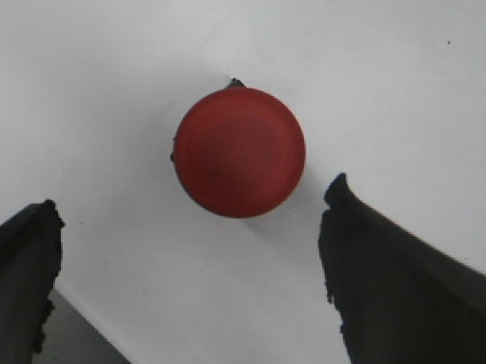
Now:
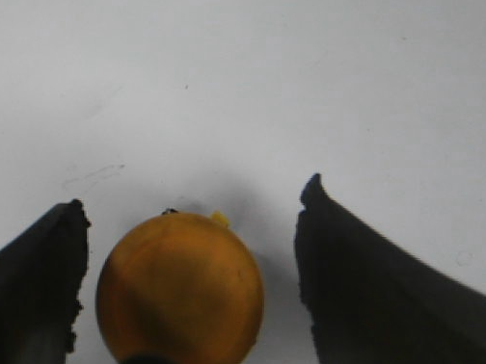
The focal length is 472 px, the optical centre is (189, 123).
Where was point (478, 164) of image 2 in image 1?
out of view
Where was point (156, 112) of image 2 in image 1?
out of view
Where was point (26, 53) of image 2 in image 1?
out of view
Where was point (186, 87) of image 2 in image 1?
out of view
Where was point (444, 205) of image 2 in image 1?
out of view
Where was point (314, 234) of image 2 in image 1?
on the gripper
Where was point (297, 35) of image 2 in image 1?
out of view
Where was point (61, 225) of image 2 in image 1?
on the gripper
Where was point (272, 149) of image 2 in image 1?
out of view
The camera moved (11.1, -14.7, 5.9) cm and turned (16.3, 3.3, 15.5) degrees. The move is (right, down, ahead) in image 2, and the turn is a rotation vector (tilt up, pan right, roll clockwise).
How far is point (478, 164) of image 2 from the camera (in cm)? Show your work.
In image 1: out of view, so can't triangulate
Estimated depth: about 19.0 cm
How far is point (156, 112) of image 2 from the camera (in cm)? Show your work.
In image 1: out of view, so can't triangulate
Estimated depth: about 19.2 cm
